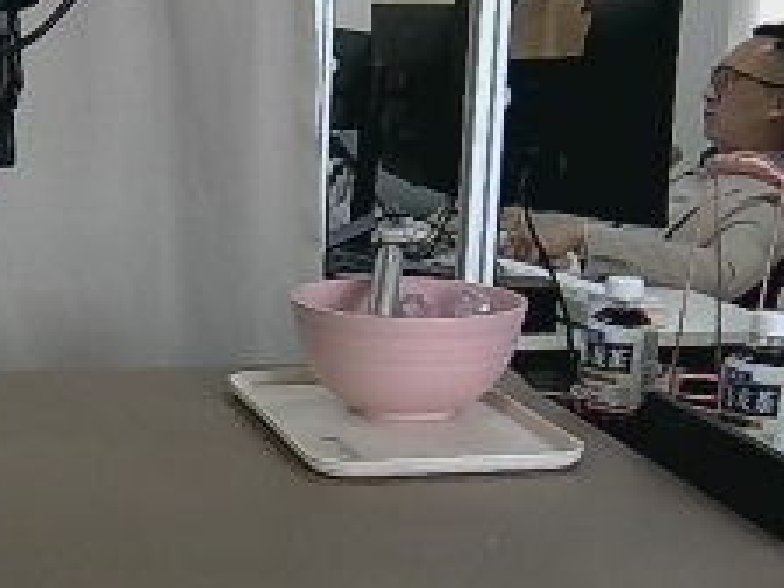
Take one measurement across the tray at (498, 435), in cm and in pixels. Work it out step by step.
Real size ≈ 25.6 cm
Edge pixels: (256, 414), (579, 454)
Size in pixels = √((579 − 256)² + (454 − 414)²) = 325 px
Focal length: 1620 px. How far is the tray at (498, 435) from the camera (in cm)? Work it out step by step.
Distance from the camera = focal length × real size ÷ size in pixels = 1620 × 25.6 ÷ 325 = 127.6 cm
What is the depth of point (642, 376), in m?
1.351
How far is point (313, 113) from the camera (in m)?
2.066
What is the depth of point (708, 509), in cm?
112.2
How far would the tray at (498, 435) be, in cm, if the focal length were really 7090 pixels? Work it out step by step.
Distance from the camera = focal length × real size ÷ size in pixels = 7090 × 25.6 ÷ 325 = 558.5 cm
